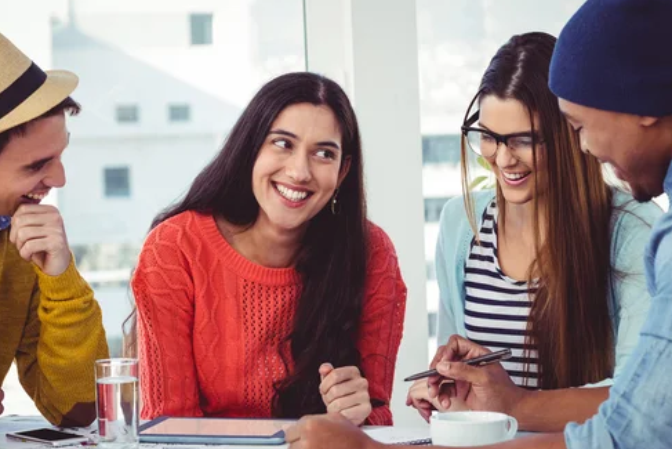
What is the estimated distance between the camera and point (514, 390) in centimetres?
201

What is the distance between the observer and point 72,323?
2153mm

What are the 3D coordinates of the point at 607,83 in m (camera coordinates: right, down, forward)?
(0.39, -0.20, 1.55)

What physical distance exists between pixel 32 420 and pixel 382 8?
2033 mm

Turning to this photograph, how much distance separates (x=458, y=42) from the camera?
12.7 ft

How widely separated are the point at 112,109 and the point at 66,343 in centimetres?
192

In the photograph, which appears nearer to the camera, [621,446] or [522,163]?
[621,446]

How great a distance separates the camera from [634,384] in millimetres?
1392

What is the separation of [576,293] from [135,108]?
6.91 ft

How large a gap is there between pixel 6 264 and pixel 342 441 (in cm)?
99

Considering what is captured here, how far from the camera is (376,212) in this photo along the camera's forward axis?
147 inches

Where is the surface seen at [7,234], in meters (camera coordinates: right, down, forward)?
(-0.66, 0.02, 2.18)

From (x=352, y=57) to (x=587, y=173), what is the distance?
149 centimetres

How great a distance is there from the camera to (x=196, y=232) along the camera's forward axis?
255cm

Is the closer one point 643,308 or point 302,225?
point 643,308

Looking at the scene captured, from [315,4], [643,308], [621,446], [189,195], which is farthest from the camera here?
[315,4]

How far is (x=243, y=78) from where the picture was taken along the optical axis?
3.99 metres

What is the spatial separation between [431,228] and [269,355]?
1458 millimetres

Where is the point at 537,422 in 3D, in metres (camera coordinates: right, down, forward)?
(0.37, 0.36, 1.98)

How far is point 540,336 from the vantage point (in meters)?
2.43

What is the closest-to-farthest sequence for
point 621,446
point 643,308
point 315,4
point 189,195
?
point 621,446, point 643,308, point 189,195, point 315,4

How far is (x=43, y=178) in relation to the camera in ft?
7.04

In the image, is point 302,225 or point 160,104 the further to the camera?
point 160,104
